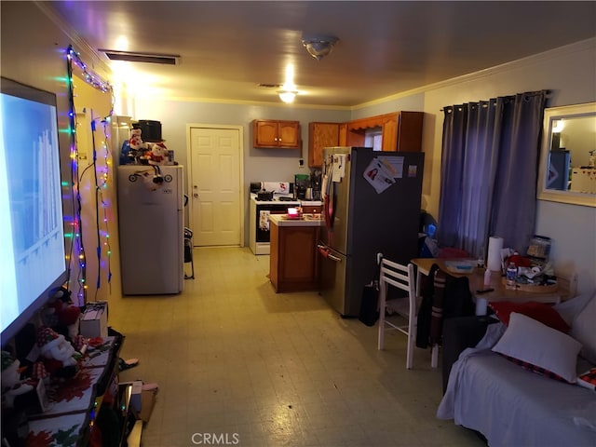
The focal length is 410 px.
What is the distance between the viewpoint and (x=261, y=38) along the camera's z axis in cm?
287

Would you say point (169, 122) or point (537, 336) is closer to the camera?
point (537, 336)

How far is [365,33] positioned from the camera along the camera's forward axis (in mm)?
2719

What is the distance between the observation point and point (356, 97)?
564cm

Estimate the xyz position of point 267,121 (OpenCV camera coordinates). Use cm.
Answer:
(-47, -159, 635)

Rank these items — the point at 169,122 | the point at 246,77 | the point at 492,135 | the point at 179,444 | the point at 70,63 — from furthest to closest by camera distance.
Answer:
1. the point at 169,122
2. the point at 246,77
3. the point at 492,135
4. the point at 70,63
5. the point at 179,444

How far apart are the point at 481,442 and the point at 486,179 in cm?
217

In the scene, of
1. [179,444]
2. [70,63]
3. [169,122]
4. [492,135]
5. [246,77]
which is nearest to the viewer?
[179,444]

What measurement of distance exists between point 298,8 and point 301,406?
92.8 inches

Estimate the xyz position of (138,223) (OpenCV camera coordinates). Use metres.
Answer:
(-1.66, 0.00, 4.25)

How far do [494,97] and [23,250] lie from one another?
3680 mm

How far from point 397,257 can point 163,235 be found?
2408 mm

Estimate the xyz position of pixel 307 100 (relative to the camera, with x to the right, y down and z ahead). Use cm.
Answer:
(14, -182, 604)

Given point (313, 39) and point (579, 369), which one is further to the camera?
point (313, 39)

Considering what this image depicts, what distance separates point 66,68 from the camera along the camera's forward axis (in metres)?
2.62

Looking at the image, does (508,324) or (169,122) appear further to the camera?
(169,122)

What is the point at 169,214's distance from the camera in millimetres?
4277

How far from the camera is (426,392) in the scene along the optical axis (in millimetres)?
2740

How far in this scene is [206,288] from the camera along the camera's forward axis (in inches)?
185

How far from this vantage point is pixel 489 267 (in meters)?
3.14

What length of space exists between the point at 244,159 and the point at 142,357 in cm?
402

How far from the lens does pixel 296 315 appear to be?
3.99 meters

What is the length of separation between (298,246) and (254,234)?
1802 mm
